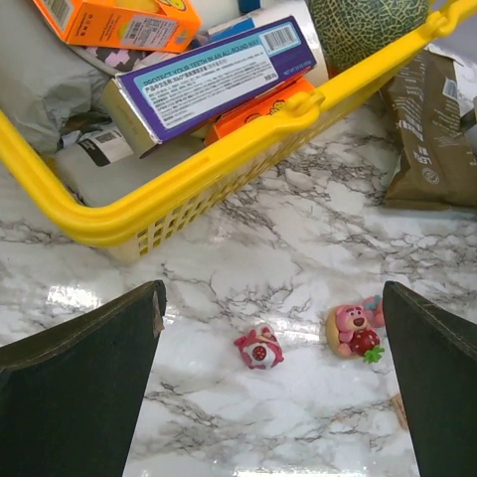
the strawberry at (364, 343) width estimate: 35mm
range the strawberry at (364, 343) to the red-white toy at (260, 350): 118mm
